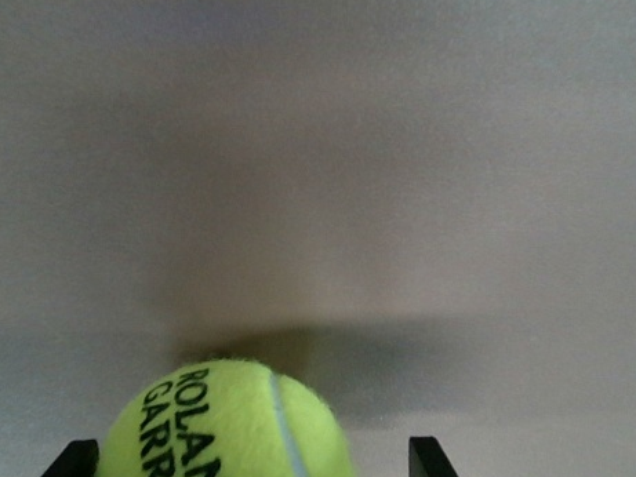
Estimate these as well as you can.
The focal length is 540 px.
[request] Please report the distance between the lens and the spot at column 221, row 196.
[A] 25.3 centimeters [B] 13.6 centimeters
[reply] B
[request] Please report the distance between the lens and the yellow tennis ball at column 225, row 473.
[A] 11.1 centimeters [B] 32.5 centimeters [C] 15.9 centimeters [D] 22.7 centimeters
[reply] A
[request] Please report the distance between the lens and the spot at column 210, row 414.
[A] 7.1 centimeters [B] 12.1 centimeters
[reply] B
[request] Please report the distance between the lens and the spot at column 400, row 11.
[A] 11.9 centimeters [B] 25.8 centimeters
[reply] A
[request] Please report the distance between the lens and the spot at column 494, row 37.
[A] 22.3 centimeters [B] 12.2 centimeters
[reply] B
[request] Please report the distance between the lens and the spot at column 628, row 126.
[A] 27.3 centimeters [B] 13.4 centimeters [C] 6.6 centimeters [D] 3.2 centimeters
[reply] B
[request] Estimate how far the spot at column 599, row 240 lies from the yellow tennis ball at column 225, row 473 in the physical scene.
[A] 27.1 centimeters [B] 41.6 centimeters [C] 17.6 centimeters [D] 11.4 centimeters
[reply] D
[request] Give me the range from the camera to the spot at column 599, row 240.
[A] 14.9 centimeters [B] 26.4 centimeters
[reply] A
